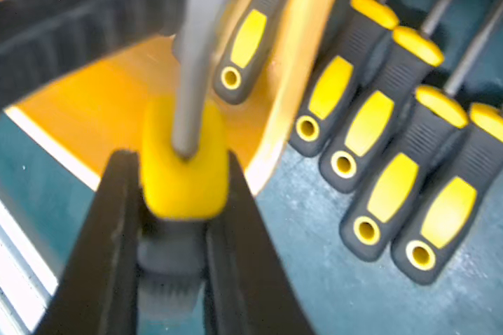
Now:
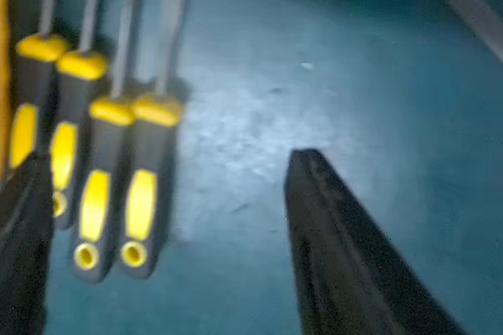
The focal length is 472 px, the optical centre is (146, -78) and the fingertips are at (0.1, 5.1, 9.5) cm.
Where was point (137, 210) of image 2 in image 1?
[441, 216]
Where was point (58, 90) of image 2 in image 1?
[385, 59]
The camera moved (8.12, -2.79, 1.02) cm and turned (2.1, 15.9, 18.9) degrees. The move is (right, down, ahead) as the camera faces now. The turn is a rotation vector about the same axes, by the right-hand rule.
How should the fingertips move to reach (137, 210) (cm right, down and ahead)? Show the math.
Match in image 1: (441, 216)
Lens distortion: small
Corrected for the turn = (441, 216) rotated by (-2.1, -15.9, -18.9) degrees = (356, 118)
Shift in x = 356 - 137 = 219 px
Pixels from centre = 356 - 146 = 210 px
Depth = (focal length * move right - pixels from centre * move ahead) / shift = (472 * 8.12 - 210 * 1.02) / 219 = (3832.64 - 214.2) / 219 = 3618.44 / 219 = 16.5 cm
Right of the camera ≈ -0.3 cm
Down from the camera ≈ 9.4 cm
Offset = (right, down, depth) - fingertips = (-0.3, 9.4, 16.5) - (0.1, 5.1, 9.5) = (-0.4, 4.3, 7.0) cm
Between the fingers? no
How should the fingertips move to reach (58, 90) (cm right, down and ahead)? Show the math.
Match in image 1: (385, 59)
Lens distortion: small
Corrected for the turn = (385, 59) rotated by (-2.1, -15.9, -18.9) degrees = (271, 6)
Shift in x = 271 - 58 = 213 px
Pixels from centre = 271 - 146 = 125 px
Depth = (focal length * move right - pixels from centre * move ahead) / shift = (472 * 8.12 - 125 * 1.02) / 213 = (3832.64 - 127.5) / 213 = 3705.14 / 213 = 17.4 cm
Right of the camera ≈ -3.3 cm
Down from the camera ≈ 5.8 cm
Offset = (right, down, depth) - fingertips = (-3.3, 5.8, 17.4) - (0.1, 5.1, 9.5) = (-3.4, 0.7, 7.9) cm
Between the fingers? no
